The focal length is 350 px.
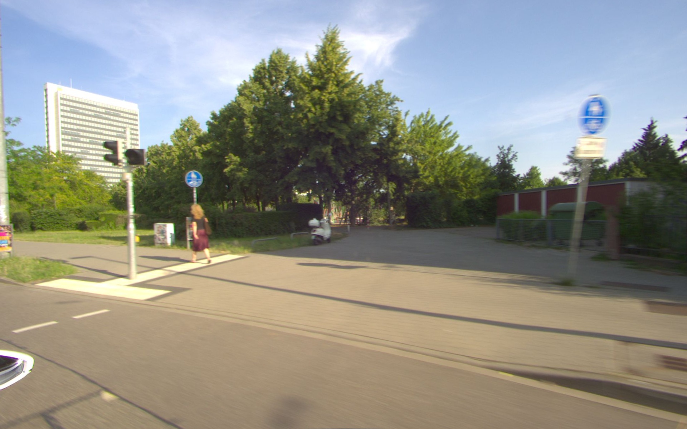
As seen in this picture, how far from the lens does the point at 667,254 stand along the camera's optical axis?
768cm

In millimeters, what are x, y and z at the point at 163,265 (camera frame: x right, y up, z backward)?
(-5031, -1204, -9806)

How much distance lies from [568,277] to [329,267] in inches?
200

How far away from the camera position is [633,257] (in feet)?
27.0

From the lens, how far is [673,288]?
5.77 meters

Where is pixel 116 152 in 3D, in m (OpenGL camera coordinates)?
(-5.21, 1.52, -8.05)

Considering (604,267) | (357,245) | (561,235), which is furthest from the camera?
(357,245)

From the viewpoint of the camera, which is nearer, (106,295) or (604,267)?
(106,295)

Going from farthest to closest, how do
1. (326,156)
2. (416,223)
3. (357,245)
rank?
(416,223)
(326,156)
(357,245)

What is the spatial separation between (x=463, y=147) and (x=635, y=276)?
26.8 metres

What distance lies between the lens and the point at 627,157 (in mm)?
46277

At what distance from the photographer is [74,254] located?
41.8 ft

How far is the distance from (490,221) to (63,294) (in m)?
25.3

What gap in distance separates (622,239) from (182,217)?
58.7 ft

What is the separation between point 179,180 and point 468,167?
1341 inches

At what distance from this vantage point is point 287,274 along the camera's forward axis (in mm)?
8014

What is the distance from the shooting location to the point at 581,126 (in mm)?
5319

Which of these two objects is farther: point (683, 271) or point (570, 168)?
point (570, 168)

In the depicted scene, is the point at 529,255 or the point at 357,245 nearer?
the point at 529,255

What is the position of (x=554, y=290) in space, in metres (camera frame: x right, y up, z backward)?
(3.47, -1.10, -5.78)

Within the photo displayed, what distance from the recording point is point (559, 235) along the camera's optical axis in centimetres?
1220

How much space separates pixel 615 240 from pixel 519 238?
455cm

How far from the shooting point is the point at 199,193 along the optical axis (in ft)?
119
